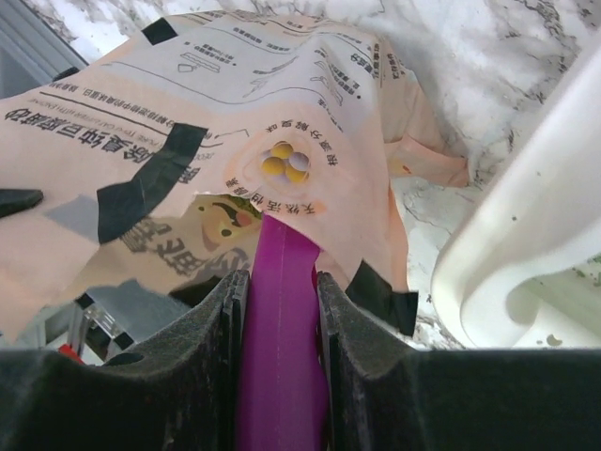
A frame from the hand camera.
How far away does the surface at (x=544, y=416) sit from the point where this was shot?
Close to 3.0 centimeters.

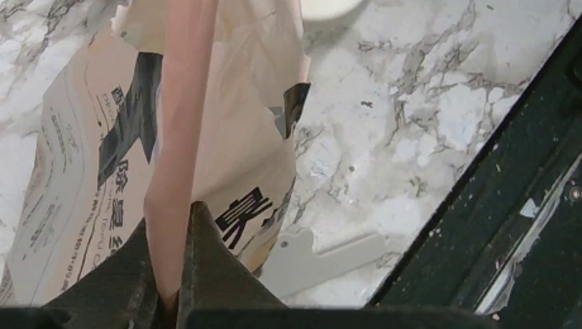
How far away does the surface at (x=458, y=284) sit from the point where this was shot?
Close to 43.7 centimeters.

